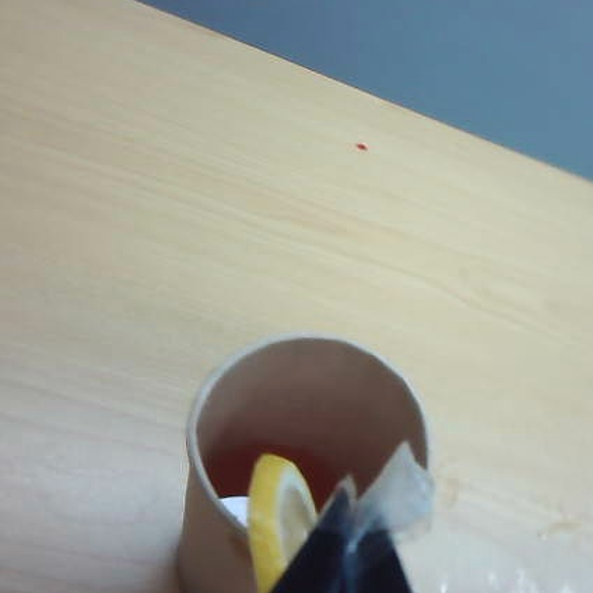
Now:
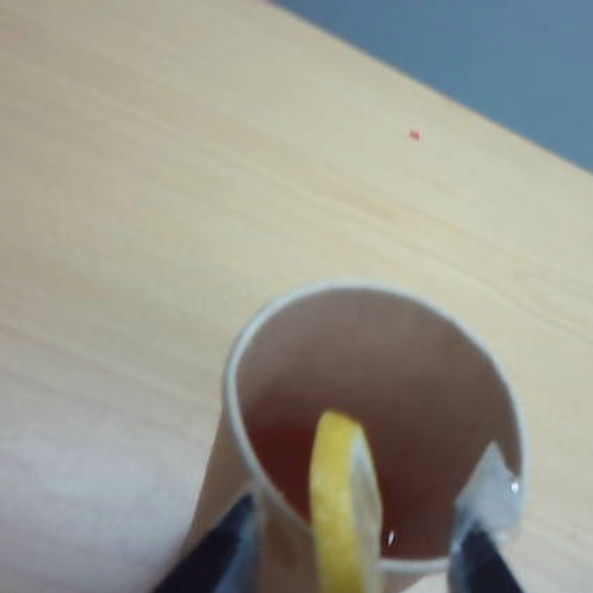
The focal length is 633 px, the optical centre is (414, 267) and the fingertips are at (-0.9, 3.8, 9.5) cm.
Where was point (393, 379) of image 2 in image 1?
[332, 401]
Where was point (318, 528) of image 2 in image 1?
[254, 547]
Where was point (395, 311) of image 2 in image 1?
[326, 352]
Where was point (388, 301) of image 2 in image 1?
[320, 345]
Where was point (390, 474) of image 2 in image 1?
[336, 472]
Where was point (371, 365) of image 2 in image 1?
[313, 393]
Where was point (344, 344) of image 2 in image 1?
[289, 380]
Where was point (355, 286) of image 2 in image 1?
[292, 337]
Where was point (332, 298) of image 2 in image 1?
[273, 350]
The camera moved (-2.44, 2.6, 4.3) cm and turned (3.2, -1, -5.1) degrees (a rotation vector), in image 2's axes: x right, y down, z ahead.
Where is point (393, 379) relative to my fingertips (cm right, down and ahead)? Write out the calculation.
Same point in image 1: (332, 401)
Lens distortion: small
Corrected for the turn = (332, 401) rotated by (-3.2, 1, 5.1) degrees = (329, 431)
Shift in x = 329 − 393 = -64 px
Pixels from centre = 329 − 414 = -85 px
Depth = (focal length × move right − pixels from centre × move ahead) ÷ shift = (633 × (-2.44) − (-85) × 4.3) ÷ (-64) = (-1544.52 − (-365.5)) ÷ (-64) = -1179.02 ÷ (-64) = 18.4 cm
Right of the camera = (x − centre x) × depth ÷ focal length = (393 − 414) × 18.4 ÷ 633 = -0.6 cm
Down from the camera = (y − centre y) × depth ÷ focal length = (379 − 267) × 18.4 ÷ 633 = 3.3 cm
From the fingertips = (right, down, depth) − fingertips = (-0.6, 3.3, 18.4) − (-0.9, 3.8, 9.5) = (0.3, -0.5, 8.9) cm
Between the fingers? no
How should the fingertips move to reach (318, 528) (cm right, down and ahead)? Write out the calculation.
Same point in image 1: (254, 547)
Lens distortion: small
Corrected for the turn = (254, 547) rotated by (-3.2, 1, 5.1) degrees = (235, 574)
Shift in x = 235 − 318 = -83 px
Pixels from centre = 235 − 414 = -179 px
Depth = (focal length × move right − pixels from centre × move ahead) ÷ shift = (633 × (-2.44) − (-179) × 4.3) ÷ (-83) = (-1544.52 − (-769.7)) ÷ (-83) = -774.82 ÷ (-83) = 9.3 cm
Right of the camera = (x − centre x) × depth ÷ focal length = (318 − 414) × 9.3 ÷ 633 = -1.4 cm
Down from the camera = (y − centre y) × depth ÷ focal length = (528 − 267) × 9.3 ÷ 633 = 3.8 cm
From the fingertips = (right, down, depth) − fingertips = (-1.4, 3.8, 9.3) − (-0.9, 3.8, 9.5) = (-0.5, 0.0, -0.2) cm
Between the fingers? yes
